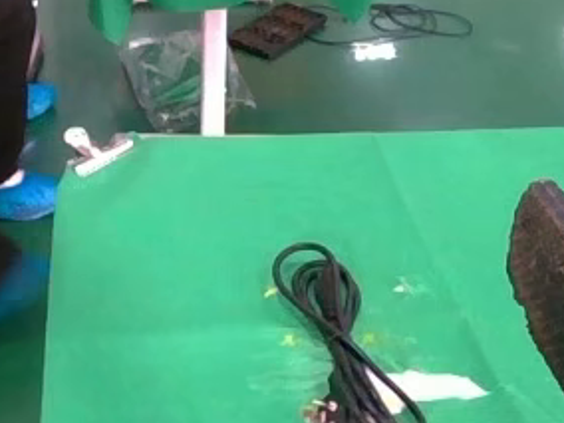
Tell me the distance from the viewpoint to the surface at (229,177).
1) 19 in
2) 34 in
3) 11 in
Answer: 2
Tell me the distance from the viewpoint to the surface at (197,326).
1) 17 in
2) 27 in
Answer: 2
Tell me the distance from the viewpoint to the surface at (92,102).
1) 91 in
2) 61 in
Answer: 1
Tell me the distance from the viewpoint to the surface at (279,179).
1) 122 in
2) 18 in
3) 34 in
4) 64 in
Answer: 3
